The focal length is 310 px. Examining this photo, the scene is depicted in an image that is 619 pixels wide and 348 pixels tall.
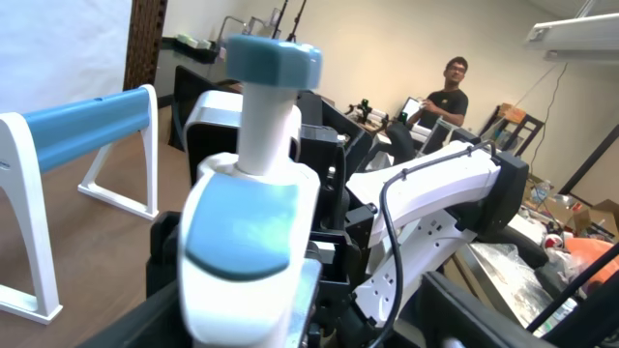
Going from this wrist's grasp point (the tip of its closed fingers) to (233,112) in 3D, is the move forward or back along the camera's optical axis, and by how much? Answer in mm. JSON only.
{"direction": "forward", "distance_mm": 24}

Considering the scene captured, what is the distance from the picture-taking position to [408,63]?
388.4 cm

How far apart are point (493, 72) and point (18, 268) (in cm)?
454.7

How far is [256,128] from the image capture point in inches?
2.60

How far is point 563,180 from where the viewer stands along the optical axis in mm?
4072

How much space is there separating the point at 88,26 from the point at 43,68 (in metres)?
0.165

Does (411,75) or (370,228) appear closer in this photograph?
(370,228)

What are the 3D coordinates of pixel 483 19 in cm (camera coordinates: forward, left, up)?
(363.8, -210.7, 182.2)

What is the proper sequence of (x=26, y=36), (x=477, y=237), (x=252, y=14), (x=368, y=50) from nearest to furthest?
1. (x=477, y=237)
2. (x=26, y=36)
3. (x=252, y=14)
4. (x=368, y=50)

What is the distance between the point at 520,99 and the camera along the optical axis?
3.850 metres

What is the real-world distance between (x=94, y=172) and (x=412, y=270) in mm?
652

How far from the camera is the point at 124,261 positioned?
57.1 cm

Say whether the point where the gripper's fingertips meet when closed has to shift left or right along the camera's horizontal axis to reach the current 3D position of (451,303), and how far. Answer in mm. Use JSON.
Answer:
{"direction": "right", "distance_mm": 36}

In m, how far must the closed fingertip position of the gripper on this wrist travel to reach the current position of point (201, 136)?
0.068

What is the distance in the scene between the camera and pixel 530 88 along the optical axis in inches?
149.73

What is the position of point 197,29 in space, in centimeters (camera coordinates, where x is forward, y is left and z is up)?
(272.4, 91.8, 127.5)

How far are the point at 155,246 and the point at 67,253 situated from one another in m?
0.517

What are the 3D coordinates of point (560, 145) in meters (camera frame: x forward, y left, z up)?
(3.948, -3.271, 0.380)

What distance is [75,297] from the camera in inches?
18.84

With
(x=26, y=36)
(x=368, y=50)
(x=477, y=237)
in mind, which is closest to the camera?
(x=477, y=237)

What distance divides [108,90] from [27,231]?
0.672 metres

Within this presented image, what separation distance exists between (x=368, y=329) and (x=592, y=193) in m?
4.759

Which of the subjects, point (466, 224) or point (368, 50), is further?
point (368, 50)

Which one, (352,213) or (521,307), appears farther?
(521,307)

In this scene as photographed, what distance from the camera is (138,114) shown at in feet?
1.861

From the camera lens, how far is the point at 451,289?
0.264 feet

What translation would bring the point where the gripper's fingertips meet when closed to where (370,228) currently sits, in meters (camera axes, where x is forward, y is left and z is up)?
(0.193, -0.062, -0.013)
